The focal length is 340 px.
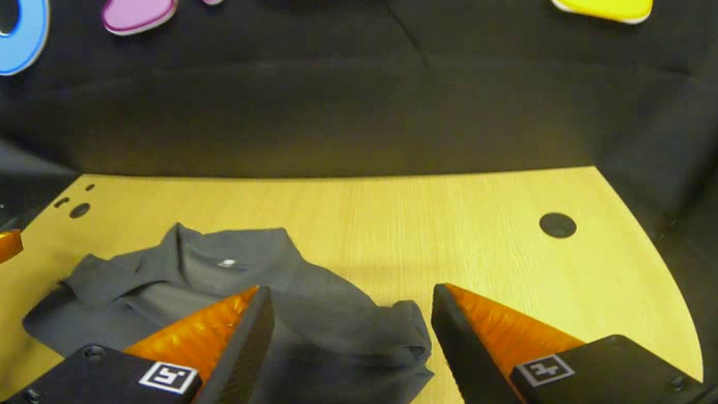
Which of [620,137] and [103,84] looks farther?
[620,137]

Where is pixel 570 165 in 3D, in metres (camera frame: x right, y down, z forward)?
(0.361, -0.054, 0.485)

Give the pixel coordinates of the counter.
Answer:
(402, 225)

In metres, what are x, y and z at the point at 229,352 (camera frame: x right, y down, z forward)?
(-0.041, 0.059, 0.096)

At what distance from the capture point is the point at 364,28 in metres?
0.290

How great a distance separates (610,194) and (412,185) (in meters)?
0.348

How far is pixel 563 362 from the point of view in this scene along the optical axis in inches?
2.84

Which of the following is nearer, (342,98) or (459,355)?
(459,355)

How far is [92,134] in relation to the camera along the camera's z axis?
0.446 meters

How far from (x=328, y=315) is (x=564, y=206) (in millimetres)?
382

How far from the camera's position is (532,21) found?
265 millimetres

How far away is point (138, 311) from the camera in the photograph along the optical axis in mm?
344

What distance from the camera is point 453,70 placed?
1.082 ft

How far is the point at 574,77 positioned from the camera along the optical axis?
0.326m

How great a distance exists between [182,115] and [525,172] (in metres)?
0.556

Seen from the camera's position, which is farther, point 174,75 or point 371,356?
point 174,75

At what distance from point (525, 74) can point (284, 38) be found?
0.278 metres

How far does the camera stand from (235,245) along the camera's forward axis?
1.394 ft
